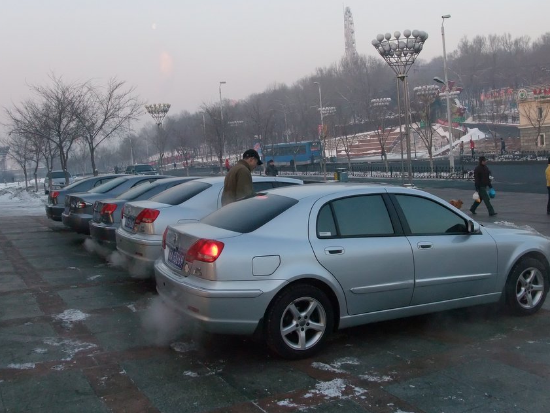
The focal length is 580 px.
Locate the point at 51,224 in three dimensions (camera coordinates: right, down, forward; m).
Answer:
(-6.55, 0.53, 17.27)

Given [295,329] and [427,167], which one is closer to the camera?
[295,329]

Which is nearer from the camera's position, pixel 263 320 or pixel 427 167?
pixel 263 320

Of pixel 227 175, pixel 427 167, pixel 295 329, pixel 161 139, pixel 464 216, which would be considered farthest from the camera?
pixel 161 139

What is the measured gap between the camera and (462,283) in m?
5.76

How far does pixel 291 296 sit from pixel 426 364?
1284 millimetres

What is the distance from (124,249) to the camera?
793cm

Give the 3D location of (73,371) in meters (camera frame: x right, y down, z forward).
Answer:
(-1.67, 1.36, 4.92)

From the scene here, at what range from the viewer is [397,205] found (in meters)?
5.75

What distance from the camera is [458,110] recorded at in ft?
242

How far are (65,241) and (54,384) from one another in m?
9.16

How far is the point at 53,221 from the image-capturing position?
18.5 m

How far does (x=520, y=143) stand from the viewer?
58.7 m

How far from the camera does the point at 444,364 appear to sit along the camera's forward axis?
4.88 metres

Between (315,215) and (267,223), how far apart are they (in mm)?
455

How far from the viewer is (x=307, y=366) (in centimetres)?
492

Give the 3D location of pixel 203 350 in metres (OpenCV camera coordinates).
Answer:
(-0.65, 1.32, 5.39)

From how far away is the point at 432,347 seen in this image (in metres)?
5.33

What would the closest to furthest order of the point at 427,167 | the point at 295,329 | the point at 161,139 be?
the point at 295,329 < the point at 427,167 < the point at 161,139

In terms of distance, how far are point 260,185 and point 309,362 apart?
4.46 meters

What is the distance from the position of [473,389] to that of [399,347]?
105 centimetres

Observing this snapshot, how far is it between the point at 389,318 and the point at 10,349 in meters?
3.55

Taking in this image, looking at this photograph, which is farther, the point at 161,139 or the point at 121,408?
the point at 161,139
